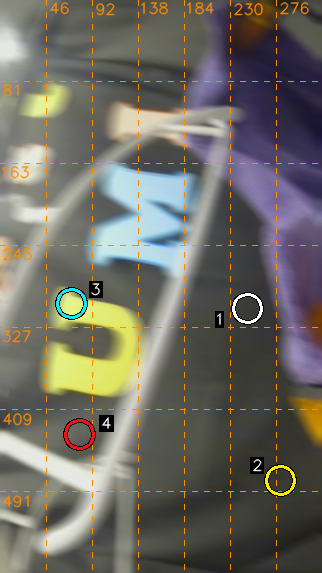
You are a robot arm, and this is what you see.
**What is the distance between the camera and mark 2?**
0.821m

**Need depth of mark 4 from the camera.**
0.925m

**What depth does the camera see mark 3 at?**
1.015m

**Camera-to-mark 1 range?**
0.920m

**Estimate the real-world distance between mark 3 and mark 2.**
0.911m

